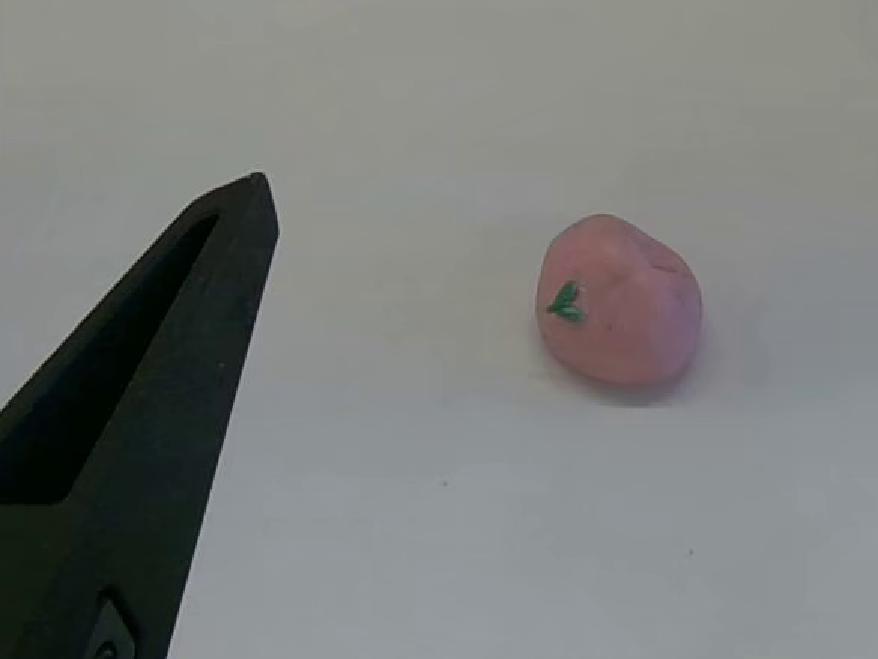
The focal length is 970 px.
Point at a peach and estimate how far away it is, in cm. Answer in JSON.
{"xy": [621, 300], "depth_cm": 30.7}
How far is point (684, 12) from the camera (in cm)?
54.5
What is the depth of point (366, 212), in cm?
40.9
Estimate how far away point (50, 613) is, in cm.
6.7
